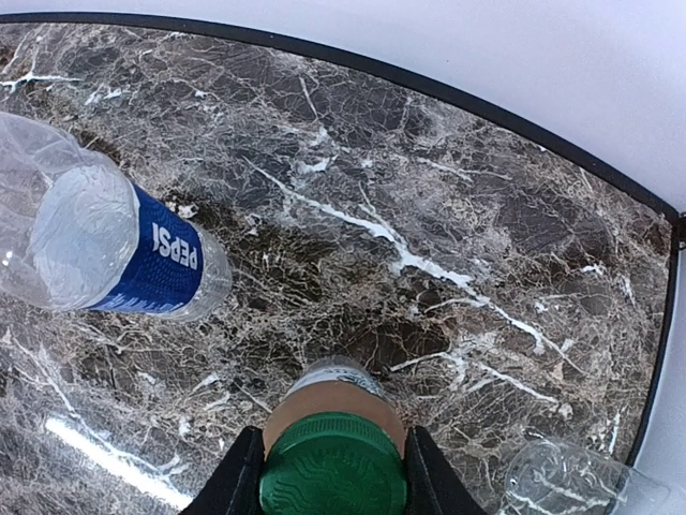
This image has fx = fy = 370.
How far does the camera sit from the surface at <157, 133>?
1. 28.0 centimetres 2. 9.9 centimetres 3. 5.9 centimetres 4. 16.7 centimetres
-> 1
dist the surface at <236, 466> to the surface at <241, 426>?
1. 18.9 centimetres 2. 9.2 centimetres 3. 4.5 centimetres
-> 1
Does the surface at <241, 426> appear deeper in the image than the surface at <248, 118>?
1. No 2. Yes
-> 1
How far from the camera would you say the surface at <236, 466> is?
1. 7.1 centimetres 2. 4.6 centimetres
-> 1
